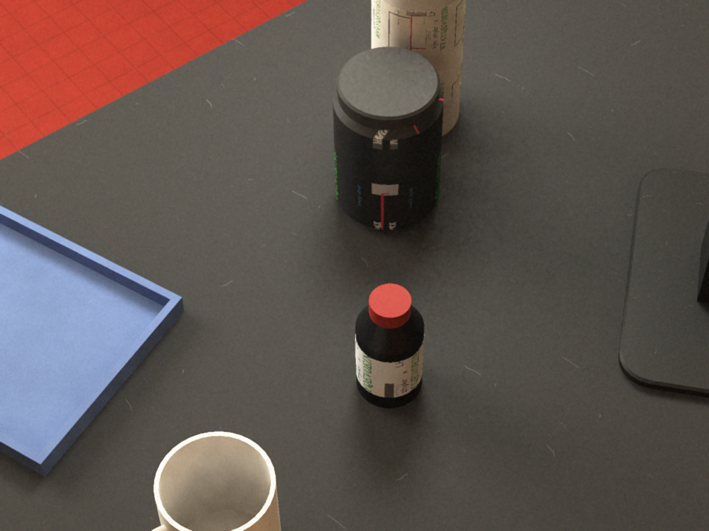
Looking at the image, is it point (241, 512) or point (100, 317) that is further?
point (100, 317)

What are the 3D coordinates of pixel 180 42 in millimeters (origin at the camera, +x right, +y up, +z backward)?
(-271, 348, -2375)

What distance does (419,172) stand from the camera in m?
1.20

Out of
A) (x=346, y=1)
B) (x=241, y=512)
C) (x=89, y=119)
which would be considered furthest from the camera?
(x=346, y=1)

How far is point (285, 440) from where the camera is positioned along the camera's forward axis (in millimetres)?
1124

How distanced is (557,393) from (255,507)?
0.25m

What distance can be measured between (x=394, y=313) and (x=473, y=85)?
1.140ft

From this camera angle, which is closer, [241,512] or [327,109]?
[241,512]

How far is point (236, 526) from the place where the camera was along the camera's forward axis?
107.6 cm

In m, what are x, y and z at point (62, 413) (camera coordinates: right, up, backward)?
(-0.218, -0.110, -1.137)

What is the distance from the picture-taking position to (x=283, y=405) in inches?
45.02

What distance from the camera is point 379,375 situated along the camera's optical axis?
1.11m

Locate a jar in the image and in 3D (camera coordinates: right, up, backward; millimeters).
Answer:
[388, 137], at (25, 97, -1155)

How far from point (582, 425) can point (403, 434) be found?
0.13 metres

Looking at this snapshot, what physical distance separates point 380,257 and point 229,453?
26.7 centimetres

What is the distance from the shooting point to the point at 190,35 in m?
2.38

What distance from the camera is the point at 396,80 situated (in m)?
1.17

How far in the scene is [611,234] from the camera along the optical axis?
1242mm
